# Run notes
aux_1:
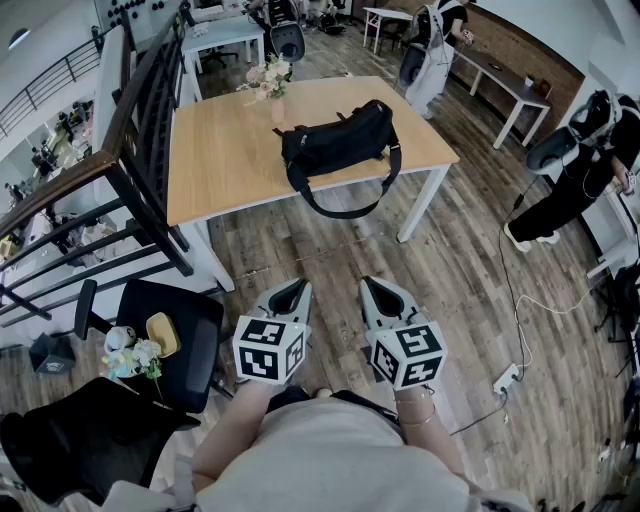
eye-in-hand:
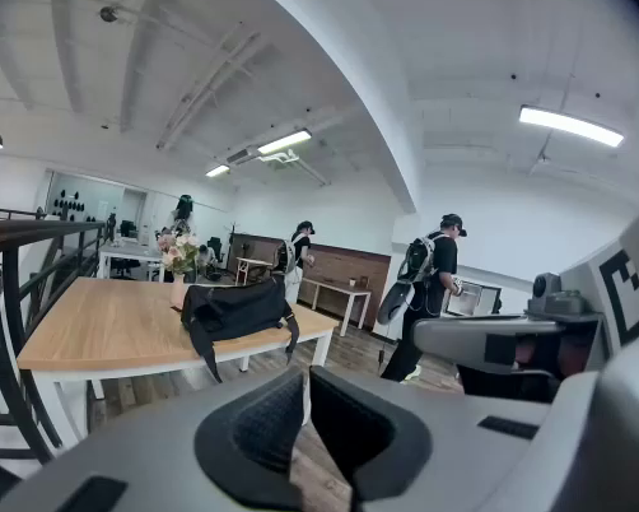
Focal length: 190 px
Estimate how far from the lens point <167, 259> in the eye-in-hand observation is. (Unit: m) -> 0.6 m.
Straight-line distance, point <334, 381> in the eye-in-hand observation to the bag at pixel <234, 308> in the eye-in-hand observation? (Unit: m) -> 0.6 m.
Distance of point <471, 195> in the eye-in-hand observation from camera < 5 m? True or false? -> True.
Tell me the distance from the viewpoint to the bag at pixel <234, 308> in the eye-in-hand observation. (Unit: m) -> 0.6 m.
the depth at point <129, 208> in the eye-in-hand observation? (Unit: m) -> 4.0 m.
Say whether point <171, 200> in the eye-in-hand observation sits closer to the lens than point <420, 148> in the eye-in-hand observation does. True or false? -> False.
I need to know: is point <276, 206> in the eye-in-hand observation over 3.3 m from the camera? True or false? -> True.
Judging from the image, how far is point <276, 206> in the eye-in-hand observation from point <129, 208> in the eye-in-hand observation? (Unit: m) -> 4.5 m.
